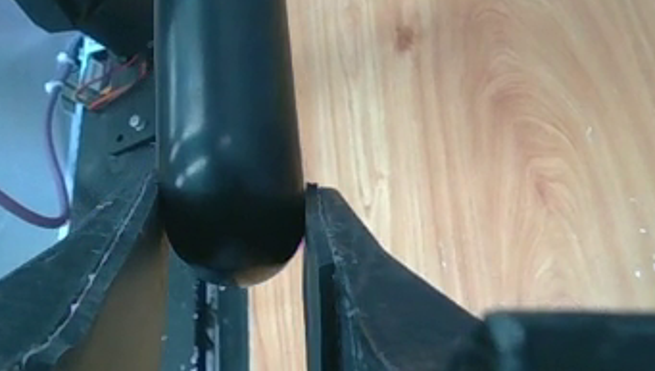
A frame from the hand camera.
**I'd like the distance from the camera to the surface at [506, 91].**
16.5 inches

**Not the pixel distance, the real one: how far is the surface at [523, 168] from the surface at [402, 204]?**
2.6 inches

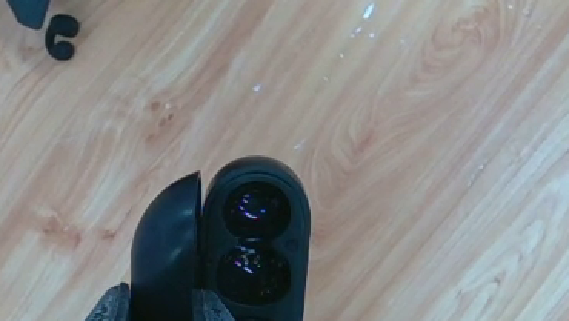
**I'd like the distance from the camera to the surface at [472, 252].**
13.4 inches

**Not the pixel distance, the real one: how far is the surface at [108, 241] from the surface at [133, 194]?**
1.2 inches

